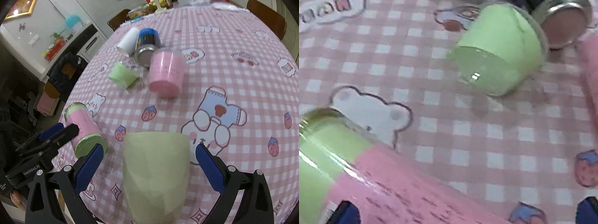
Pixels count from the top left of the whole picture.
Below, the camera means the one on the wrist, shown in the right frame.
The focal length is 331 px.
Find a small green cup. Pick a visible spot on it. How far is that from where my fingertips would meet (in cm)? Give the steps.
Where the fingertips would meet: at (465, 202), depth ≈ 13.1 cm
Small green cup: at (498, 56), depth ≈ 21.9 cm
Forward = object depth - fingertip depth = 21.9 - 13.1 = 8.8 cm
Right of the fingertips ≈ 2.2 cm
Down from the fingertips ≈ -7.5 cm
Total distance = √(forward² + right² + down²) = √(8.8² + 2.2² + (-7.5)²) = 11.8 cm
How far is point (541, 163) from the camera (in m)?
0.228
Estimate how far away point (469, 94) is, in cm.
25.6
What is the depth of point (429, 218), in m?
0.131
